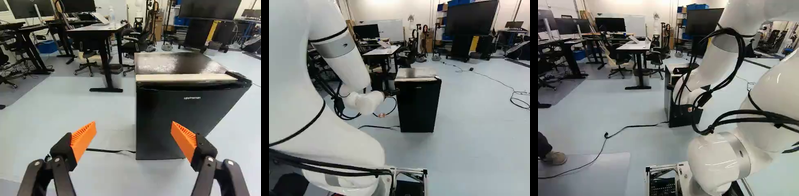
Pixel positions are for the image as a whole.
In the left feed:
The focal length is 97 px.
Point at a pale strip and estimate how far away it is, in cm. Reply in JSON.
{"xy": [186, 77], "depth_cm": 40.3}
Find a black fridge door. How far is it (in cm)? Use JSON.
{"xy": [167, 126], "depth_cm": 53.5}
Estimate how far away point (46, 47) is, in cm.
338.1
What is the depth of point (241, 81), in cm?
38.2
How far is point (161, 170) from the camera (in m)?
0.821
